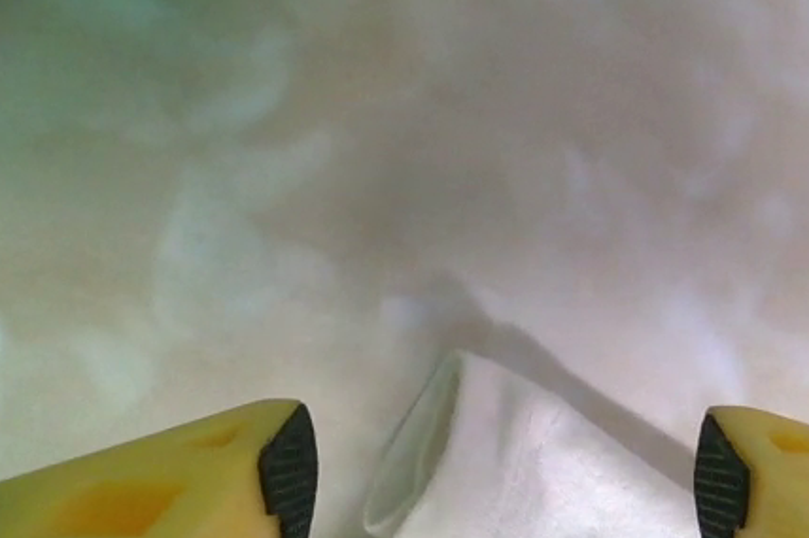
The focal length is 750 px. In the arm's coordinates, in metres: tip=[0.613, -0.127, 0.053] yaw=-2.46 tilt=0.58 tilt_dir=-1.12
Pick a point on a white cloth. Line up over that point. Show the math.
White cloth: at (505, 506)
Where the gripper would land: (477, 392)
Gap right in the picture ≈ 0.005 m
Gap up in the picture ≈ -0.019 m
Picture right, in the arm's axes = (cos(yaw), sin(yaw)) = (cos(-2.46), sin(-2.46)) = (-0.777, -0.630)
Picture up, in the arm's axes = (-sin(yaw), cos(yaw)) = (0.630, -0.777)
Move = gap right × picture right + gap up × picture up = 0.005 × (-0.777, -0.630) + (-0.019) × (0.630, -0.777) = (-0.016, 0.012) m
New position = tip + move = (0.613, -0.127) + (-0.016, 0.012) = (0.597, -0.115) m
Length of the move = √((-0.016)² + 0.012²) = 0.02000 m
Lined up before moving (within 0.02 m)? 0.02000 ≥ 0.02, so no
